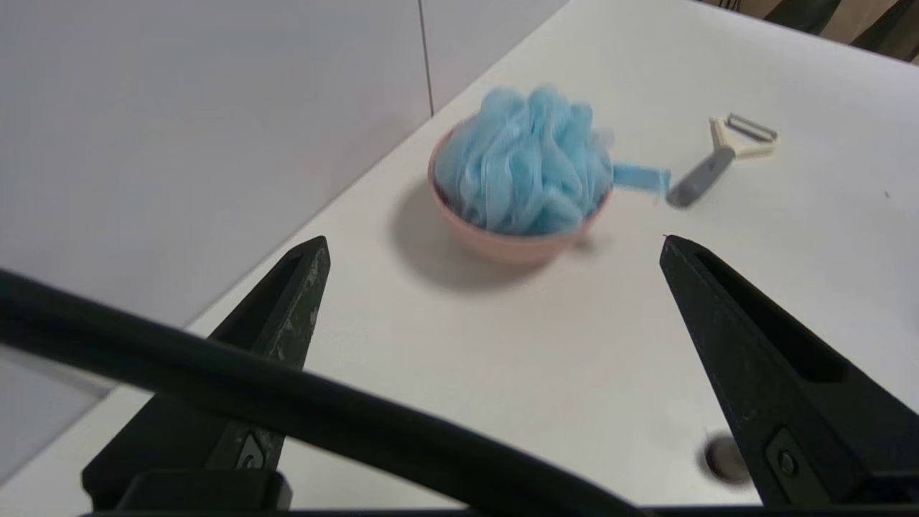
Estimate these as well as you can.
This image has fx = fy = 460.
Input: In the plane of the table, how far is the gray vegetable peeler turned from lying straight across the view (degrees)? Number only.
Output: 45
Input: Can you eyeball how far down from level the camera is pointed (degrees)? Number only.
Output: 56
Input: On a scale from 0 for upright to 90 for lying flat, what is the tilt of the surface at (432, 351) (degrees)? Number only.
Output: 90
